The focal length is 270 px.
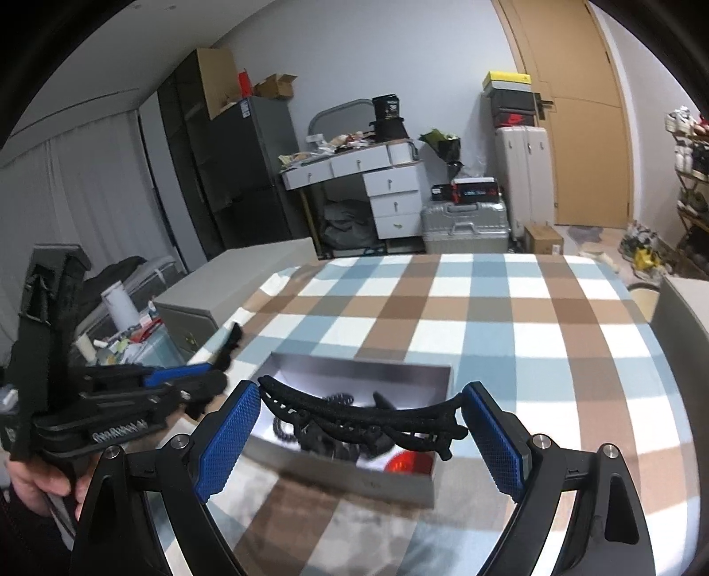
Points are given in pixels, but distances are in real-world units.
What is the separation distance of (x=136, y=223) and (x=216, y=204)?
125.7 cm

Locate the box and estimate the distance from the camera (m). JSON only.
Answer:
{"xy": [355, 368], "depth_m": 0.236}

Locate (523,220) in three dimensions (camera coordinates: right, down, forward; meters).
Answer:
(0.927, -0.503, 1.327)

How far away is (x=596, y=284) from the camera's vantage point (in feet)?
1.055

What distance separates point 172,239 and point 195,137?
4.363ft

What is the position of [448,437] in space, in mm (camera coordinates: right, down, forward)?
(36, 54, 101)

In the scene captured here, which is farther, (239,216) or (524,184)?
(239,216)

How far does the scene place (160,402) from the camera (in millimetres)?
113

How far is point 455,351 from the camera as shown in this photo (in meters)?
0.300

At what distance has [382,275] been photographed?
0.515 meters

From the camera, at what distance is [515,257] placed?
460mm

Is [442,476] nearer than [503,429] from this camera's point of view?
No

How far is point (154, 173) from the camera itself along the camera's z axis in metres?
2.173

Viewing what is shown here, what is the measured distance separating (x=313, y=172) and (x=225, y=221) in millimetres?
1120

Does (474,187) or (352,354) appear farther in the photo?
(474,187)

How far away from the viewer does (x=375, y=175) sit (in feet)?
5.131

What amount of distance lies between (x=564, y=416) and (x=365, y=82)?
2282 mm

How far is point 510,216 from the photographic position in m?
1.363
